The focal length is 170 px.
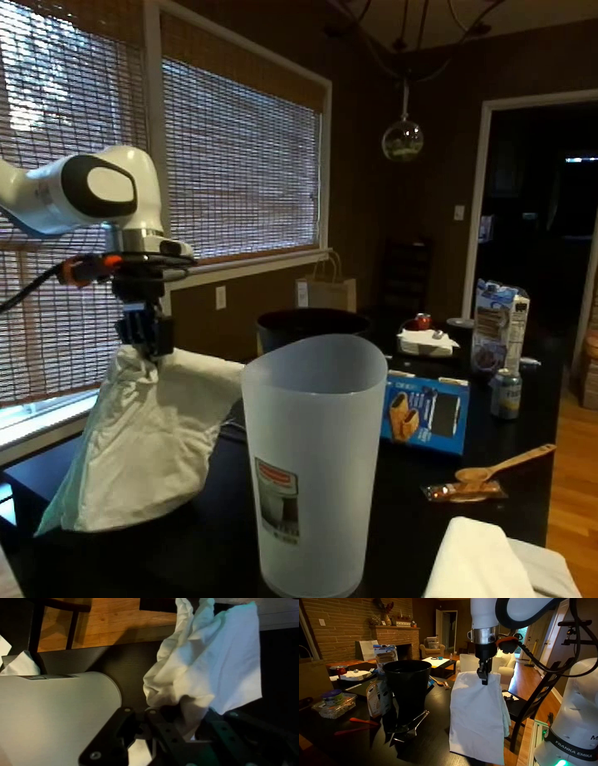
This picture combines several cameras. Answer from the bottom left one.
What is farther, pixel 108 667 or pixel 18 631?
pixel 18 631

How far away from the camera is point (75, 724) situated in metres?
0.278

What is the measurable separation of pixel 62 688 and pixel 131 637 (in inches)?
39.74

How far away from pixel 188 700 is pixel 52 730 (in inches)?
7.94

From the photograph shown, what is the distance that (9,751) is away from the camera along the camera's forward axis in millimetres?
181

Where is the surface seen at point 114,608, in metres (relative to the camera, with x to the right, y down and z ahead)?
(-0.262, -0.537, 1.236)

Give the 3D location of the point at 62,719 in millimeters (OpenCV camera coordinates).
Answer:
(-133, 55, 258)

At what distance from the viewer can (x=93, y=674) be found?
43.9cm

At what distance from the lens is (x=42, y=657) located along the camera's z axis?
533mm

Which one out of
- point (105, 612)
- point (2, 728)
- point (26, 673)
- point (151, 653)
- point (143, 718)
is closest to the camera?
point (143, 718)

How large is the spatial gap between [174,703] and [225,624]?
0.072 m

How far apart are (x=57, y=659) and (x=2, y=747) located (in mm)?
392

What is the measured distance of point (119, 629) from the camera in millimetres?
1259

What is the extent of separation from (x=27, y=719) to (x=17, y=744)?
31 mm

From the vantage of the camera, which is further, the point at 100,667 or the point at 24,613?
the point at 24,613

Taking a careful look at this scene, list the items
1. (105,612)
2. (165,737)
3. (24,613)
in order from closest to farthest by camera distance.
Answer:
(165,737)
(24,613)
(105,612)

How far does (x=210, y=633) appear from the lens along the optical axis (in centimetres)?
13.2

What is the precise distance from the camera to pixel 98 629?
4.244ft

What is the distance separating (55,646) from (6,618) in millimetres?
533

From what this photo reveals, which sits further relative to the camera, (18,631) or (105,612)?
(105,612)

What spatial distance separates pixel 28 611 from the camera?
0.834 m

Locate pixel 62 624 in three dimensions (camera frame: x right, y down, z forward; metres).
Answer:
(-0.694, -0.455, 1.344)

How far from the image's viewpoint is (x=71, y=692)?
0.312 m
